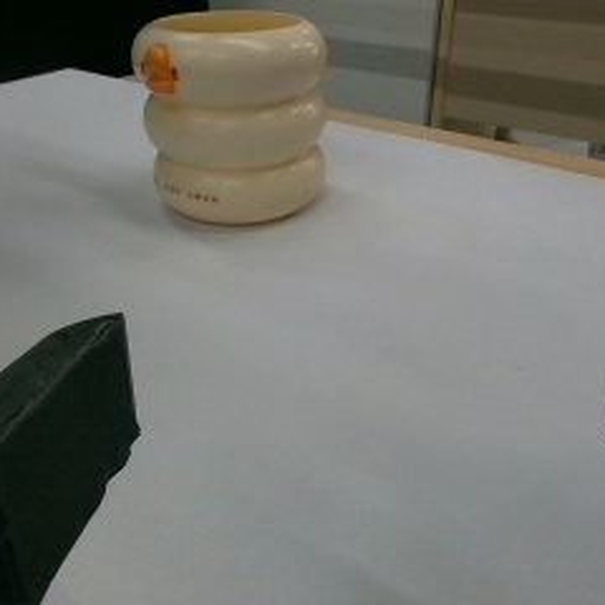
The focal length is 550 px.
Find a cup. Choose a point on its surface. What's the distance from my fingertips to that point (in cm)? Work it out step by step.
Where the fingertips would meet: pixel (367, 333), depth ≈ 11.2 cm
Cup: pixel (230, 112), depth ≈ 27.3 cm
Ahead = object depth − fingertip depth = 27.3 − 11.2 = 16.1 cm
Right of the fingertips ≈ -5.5 cm
Down from the fingertips ≈ -10.1 cm
Total distance = √(ahead² + right² + down²) = √(16.1² + (-5.5)² + (-10.1)²) = 19.8 cm
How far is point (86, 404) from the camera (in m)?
0.077
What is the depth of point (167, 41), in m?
0.257
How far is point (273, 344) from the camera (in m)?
0.224
